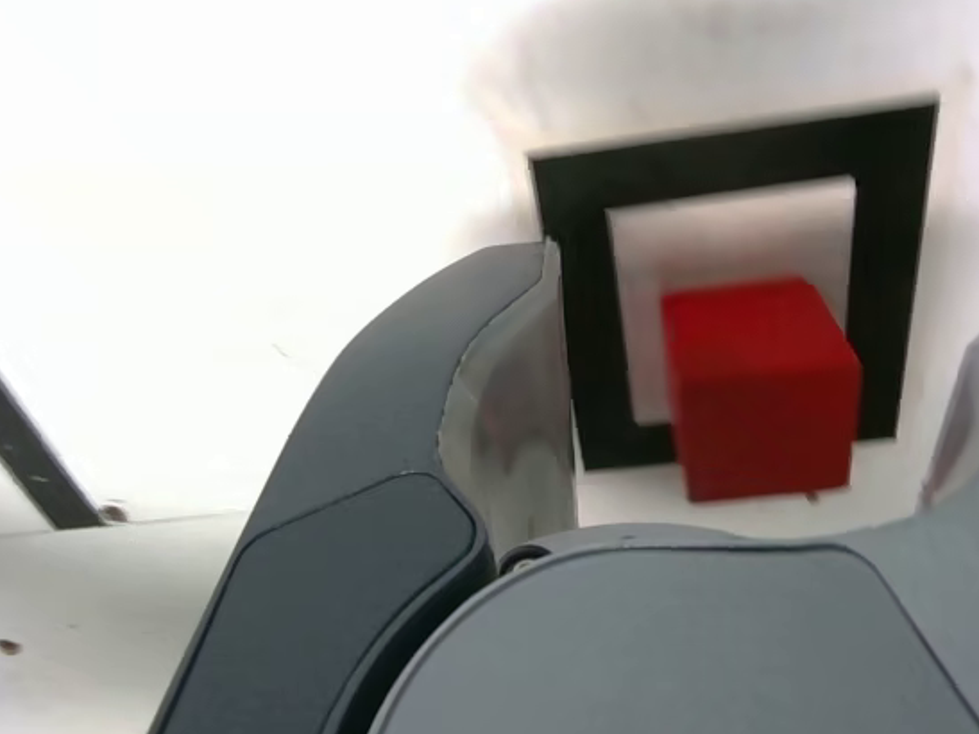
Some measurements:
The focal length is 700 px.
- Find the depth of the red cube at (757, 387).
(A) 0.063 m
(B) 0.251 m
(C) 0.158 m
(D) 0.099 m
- C
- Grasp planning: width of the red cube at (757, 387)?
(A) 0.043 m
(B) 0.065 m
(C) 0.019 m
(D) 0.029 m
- A
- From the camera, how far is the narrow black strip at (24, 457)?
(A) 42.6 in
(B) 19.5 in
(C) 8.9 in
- C
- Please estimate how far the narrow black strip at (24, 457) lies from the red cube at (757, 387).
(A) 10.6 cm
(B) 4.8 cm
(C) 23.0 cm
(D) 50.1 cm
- C
